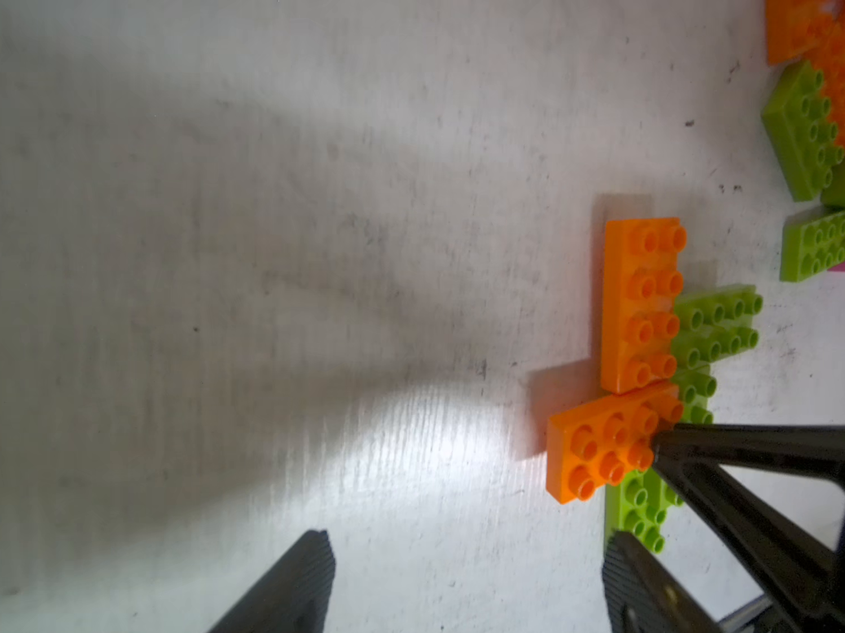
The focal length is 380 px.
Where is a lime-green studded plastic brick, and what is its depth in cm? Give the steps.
Position in the image: (800, 130)
Endpoints: (784, 69), (819, 193)
Size in the image = √((819 − 784)² + (193 − 69)²) = 129 px
Actual size ≈ 6.5 cm
Depth = focal length × actual size / size in the image = 380 × 6.5 / 129 = 19.1 cm
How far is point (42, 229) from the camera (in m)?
0.081
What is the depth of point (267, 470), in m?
0.111
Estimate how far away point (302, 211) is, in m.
0.104
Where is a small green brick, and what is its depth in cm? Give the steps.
Position in the image: (818, 245)
Endpoints: (811, 219), (824, 269)
Size in the image = √((824 − 811)² + (269 − 219)²) = 52 px
Actual size ≈ 3.0 cm
Depth = focal length × actual size / size in the image = 380 × 3.0 / 52 = 21.9 cm
